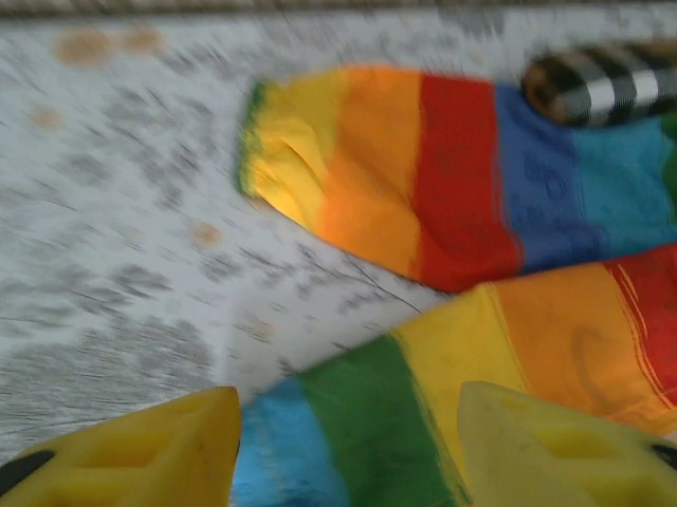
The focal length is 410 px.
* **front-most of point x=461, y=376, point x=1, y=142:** point x=461, y=376
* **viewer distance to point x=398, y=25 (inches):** 12.9
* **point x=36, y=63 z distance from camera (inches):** 11.3
